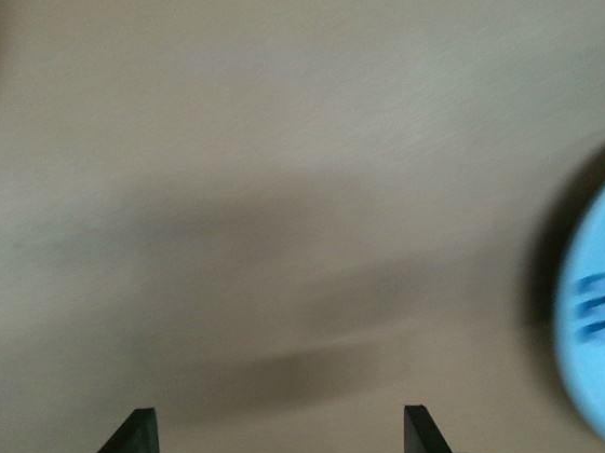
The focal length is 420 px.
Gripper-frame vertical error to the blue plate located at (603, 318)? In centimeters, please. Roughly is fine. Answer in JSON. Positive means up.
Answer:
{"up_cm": 2}
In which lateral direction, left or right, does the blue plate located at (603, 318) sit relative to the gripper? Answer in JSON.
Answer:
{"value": "right"}
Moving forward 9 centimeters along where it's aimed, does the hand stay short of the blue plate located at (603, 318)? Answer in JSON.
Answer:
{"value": false}
